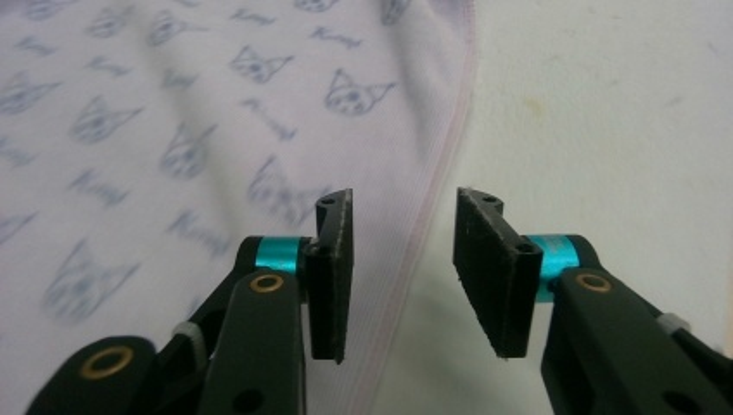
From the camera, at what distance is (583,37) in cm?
17.9

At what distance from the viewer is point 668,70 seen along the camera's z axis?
0.539 ft

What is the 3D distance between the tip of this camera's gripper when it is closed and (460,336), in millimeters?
36

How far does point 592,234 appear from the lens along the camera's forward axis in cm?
12.6

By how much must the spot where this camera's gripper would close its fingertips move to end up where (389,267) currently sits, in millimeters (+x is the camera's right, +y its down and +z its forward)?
(-1, 11, 13)

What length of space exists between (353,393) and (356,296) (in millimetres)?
28

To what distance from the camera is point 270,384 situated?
0.048m

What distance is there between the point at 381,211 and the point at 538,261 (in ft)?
0.235

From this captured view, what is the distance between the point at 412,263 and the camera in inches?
4.94

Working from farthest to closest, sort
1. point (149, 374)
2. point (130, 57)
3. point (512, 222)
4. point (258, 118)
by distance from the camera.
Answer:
point (130, 57), point (258, 118), point (512, 222), point (149, 374)

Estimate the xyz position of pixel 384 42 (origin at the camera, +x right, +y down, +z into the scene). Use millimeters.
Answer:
(10, -83, 186)

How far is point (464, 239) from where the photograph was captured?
0.097m

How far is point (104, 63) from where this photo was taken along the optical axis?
19.8cm

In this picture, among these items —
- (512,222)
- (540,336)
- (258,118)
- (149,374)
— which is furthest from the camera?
(258,118)

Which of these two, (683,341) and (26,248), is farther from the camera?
(26,248)

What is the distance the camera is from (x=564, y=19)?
186 mm

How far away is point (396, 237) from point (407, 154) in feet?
0.122

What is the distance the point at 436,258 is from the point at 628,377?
7.8 cm

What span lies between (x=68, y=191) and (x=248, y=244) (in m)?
0.122

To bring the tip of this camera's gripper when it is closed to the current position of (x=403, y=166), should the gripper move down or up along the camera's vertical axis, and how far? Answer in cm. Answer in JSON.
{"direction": "up", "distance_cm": 2.4}

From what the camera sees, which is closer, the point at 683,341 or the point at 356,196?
the point at 683,341

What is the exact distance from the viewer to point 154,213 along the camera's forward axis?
0.472ft

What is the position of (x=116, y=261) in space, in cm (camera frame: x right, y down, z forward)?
(-9.0, 1.9, 13.5)

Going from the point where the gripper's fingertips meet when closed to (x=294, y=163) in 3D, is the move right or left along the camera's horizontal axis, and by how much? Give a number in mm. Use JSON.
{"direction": "left", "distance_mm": 37}

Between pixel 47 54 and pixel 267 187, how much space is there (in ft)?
0.559

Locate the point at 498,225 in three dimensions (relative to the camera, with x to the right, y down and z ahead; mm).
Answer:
(29, 4, 81)

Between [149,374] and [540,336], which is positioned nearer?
[149,374]
